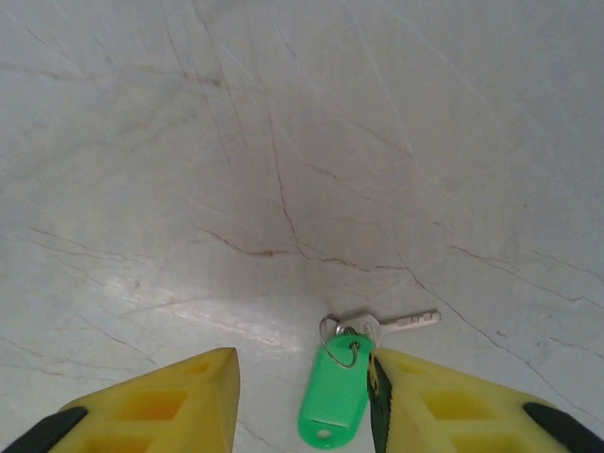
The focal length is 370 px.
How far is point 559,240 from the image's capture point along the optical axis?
0.120 metres

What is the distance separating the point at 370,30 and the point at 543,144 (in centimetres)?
6.3

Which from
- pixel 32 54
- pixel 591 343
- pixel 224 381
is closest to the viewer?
pixel 224 381

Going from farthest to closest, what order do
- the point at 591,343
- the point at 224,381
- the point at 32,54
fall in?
1. the point at 591,343
2. the point at 32,54
3. the point at 224,381

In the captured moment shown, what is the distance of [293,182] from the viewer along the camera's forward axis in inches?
4.53

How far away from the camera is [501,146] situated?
11.3 centimetres

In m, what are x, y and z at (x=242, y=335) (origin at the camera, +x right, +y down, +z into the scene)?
(-0.019, 0.037, 0.127)

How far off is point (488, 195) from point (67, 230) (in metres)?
0.134

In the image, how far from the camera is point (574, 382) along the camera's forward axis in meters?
0.133

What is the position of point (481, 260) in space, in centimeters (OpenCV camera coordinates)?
(6.1, 1.1, 12.2)

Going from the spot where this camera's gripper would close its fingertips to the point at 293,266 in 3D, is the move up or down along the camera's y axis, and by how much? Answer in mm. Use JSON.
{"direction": "up", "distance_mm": 22}

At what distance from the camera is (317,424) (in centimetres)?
13.3

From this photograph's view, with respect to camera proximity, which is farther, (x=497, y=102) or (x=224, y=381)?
(x=497, y=102)

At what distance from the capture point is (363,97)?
0.109 metres

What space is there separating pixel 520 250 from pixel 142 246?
0.405 ft

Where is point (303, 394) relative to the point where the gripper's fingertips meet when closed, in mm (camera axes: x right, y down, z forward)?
(1, 25, 40)

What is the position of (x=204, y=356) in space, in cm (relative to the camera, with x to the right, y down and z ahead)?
(-2.1, 2.9, 8.5)

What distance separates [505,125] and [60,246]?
0.145m

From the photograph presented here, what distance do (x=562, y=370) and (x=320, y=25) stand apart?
0.143 metres

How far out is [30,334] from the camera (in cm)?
12.6

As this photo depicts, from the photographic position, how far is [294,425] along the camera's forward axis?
0.136 m

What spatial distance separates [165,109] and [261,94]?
2.9 centimetres

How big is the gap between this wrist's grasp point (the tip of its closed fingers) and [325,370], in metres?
0.036

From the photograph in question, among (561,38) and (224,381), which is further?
(561,38)

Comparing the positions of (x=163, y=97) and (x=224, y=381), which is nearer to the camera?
(x=224, y=381)

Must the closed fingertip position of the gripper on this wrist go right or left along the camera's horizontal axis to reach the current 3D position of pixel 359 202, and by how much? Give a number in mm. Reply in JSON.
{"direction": "right", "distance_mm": 18}

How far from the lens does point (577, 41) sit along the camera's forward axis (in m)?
0.107
